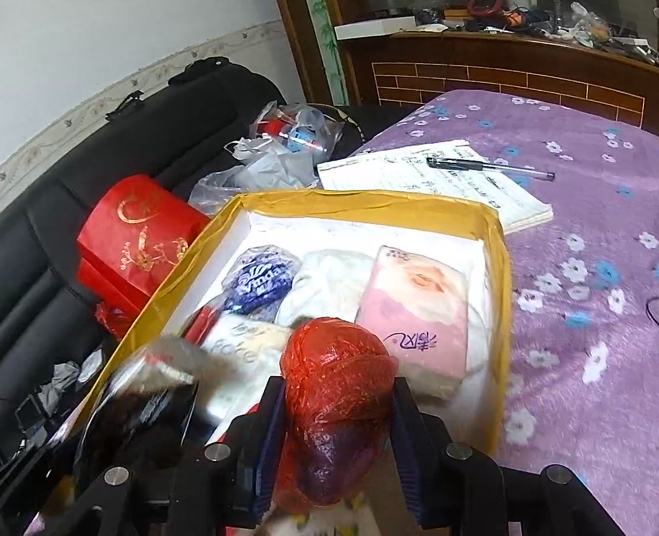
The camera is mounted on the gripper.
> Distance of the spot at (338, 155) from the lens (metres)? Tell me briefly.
About 1.052 m from the camera.
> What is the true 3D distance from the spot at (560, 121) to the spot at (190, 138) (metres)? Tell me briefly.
Straight line: 1.029 m.
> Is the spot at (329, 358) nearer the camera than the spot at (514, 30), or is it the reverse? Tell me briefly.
Going with the spot at (329, 358).
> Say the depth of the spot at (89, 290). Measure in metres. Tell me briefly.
Somewhere near 0.770 m.
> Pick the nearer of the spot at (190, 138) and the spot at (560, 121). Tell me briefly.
Going with the spot at (560, 121).
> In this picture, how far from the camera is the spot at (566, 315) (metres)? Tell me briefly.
About 0.191 m.
